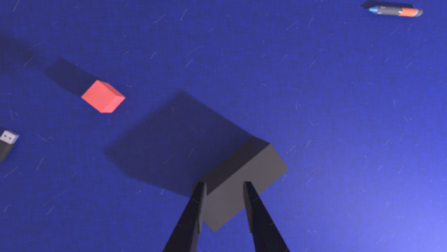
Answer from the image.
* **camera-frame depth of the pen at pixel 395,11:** 27 centimetres.
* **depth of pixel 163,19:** 22 centimetres.
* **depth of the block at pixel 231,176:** 20 centimetres.
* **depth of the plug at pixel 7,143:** 20 centimetres.
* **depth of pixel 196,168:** 25 centimetres.
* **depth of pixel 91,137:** 22 centimetres.
